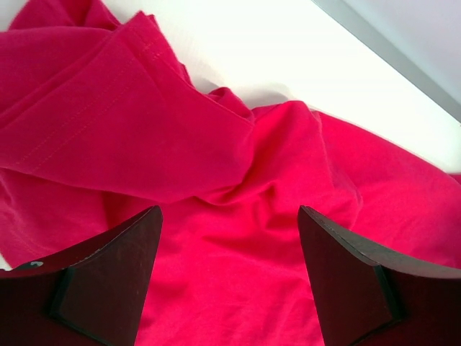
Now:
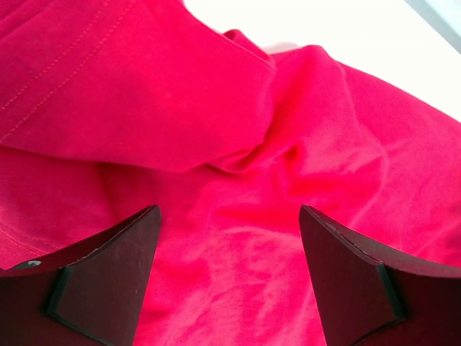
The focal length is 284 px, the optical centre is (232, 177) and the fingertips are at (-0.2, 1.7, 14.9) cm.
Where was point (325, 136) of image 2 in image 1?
[299, 179]
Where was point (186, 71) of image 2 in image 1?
[178, 124]
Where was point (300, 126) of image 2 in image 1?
[277, 170]
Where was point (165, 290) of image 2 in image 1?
[148, 302]
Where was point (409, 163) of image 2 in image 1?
[388, 205]
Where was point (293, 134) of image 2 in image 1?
[269, 177]
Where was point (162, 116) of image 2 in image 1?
[157, 157]
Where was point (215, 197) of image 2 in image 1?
[201, 225]
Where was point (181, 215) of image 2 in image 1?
[169, 239]
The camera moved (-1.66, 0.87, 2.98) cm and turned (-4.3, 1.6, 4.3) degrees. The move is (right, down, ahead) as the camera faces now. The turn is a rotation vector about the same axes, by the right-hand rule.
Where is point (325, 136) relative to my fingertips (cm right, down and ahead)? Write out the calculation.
Match in image 1: (299, 179)
Lens distortion: small
Without the rotation = (299, 179) rotated by (4.3, -1.6, -4.3) degrees = (290, 153)
Shift in x = 290 - 325 = -35 px
Pixels from centre = 290 - 232 = 58 px
Depth = (focal length * move right - pixels from centre * move ahead) / shift = (284 * (-1.66) - 58 * 2.98) / (-35) = (-471.44 - 172.84) / (-35) = -644.28 / (-35) = 18.4 cm
Right of the camera = (x - centre x) * depth / focal length = (325 - 232) * 18.4 / 284 = 6.0 cm
Down from the camera = (y - centre y) * depth / focal length = (136 - 177) * 18.4 / 284 = -2.7 cm
From the fingertips = (right, down, depth) - fingertips = (6.0, -2.7, 18.4) - (-0.2, 1.7, 14.9) = (6.2, -4.4, 3.5) cm
Would the fingertips close on that exact spot? no
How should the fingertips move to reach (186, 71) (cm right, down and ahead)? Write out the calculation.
Match in image 1: (178, 124)
Lens distortion: small
Without the rotation = (178, 124) rotated by (4.3, -1.6, -4.3) degrees = (164, 106)
Shift in y = 106 - 71 = 35 px
Pixels from centre = 106 - 177 = -71 px
Depth = (focal length * move down - pixels from centre * move ahead) / shift = (284 * 0.87 - (-71) * 2.98) / 35 = (247.08 - (-211.58)) / 35 = 458.66 / 35 = 13.1 cm
Right of the camera = (x - centre x) * depth / focal length = (186 - 232) * 13.1 / 284 = -2.1 cm
Down from the camera = (y - centre y) * depth / focal length = (71 - 177) * 13.1 / 284 = -4.9 cm
From the fingertips = (right, down, depth) - fingertips = (-2.1, -4.9, 13.1) - (-0.2, 1.7, 14.9) = (-1.9, -6.6, -1.8) cm
Would the fingertips close on that exact spot? no
